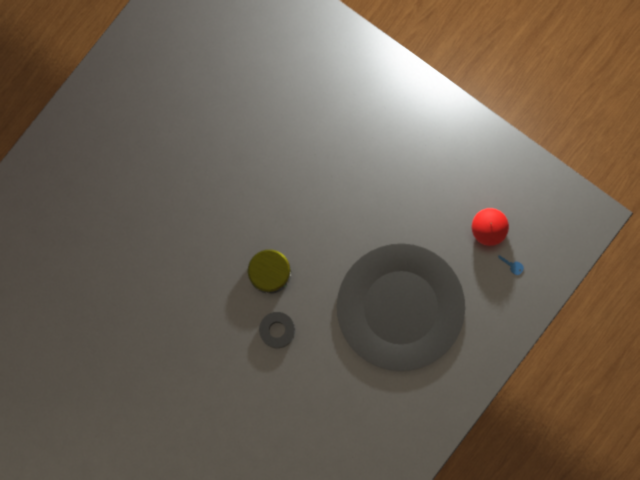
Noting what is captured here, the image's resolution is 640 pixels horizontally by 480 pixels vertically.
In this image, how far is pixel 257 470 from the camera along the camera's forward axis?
361.4 cm

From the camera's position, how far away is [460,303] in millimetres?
3634

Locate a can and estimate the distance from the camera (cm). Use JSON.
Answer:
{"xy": [269, 271], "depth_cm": 364.4}

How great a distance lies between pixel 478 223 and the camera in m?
3.612

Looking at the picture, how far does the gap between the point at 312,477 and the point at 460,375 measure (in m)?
0.352

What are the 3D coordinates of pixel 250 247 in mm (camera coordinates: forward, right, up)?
(3689, -139, -15)

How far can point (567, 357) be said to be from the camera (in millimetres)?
4413

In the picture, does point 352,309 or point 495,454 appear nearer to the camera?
point 352,309

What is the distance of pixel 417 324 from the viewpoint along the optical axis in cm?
364.2

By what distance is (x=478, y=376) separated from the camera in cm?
362.3

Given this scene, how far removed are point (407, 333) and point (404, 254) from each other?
15.7cm

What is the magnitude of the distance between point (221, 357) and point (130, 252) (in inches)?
11.09

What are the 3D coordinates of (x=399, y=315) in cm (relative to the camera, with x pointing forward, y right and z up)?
(364.7, 15.7, -14.9)

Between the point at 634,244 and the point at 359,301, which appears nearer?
the point at 359,301

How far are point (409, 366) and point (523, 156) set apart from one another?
18.94 inches

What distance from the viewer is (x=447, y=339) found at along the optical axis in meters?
3.624

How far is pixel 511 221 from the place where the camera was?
367.1cm
